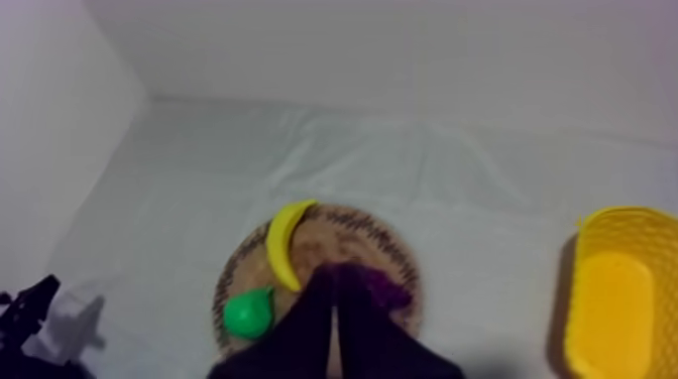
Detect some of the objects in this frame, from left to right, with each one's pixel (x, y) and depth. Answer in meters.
- green toy: [248, 314]; 0.483 m
- yellow banana: [277, 241]; 0.559 m
- round brown plate: [326, 233]; 0.585 m
- yellow plastic basket: [623, 320]; 0.401 m

